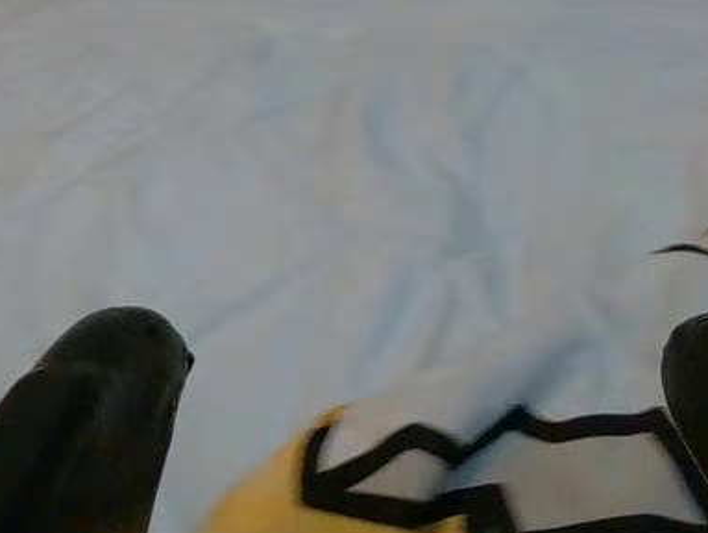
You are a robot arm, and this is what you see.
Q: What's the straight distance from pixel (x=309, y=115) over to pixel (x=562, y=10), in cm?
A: 11.8
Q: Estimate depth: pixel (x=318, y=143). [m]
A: 0.290
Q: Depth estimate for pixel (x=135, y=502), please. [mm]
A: 84
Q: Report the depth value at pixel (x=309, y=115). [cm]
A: 30.7
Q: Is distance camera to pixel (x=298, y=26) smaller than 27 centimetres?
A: nope
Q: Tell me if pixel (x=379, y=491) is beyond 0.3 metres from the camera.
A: nope
